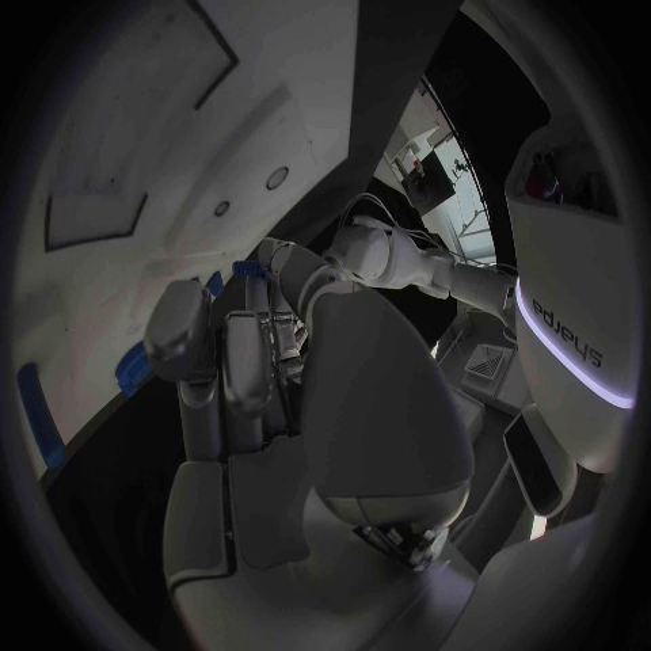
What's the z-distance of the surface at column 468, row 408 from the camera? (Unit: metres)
About 2.08 m.
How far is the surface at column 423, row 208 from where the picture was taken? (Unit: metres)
About 1.40 m.
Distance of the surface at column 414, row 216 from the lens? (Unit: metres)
About 1.36 m.
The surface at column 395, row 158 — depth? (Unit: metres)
About 1.20 m.
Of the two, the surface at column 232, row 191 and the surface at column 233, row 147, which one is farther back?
The surface at column 232, row 191.
